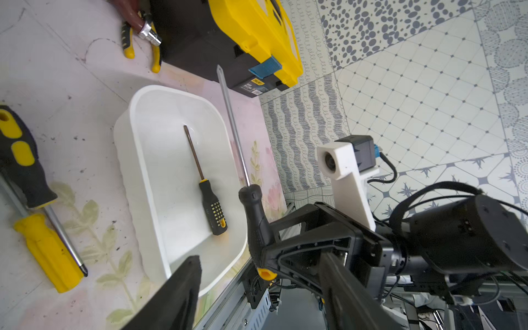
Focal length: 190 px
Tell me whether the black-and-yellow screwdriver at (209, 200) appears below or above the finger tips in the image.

Above.

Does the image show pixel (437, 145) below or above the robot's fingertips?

Above.

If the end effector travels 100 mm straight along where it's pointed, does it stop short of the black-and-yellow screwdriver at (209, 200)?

Yes.

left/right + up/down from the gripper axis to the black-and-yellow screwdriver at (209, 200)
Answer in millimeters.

88 mm left; 116 mm down.

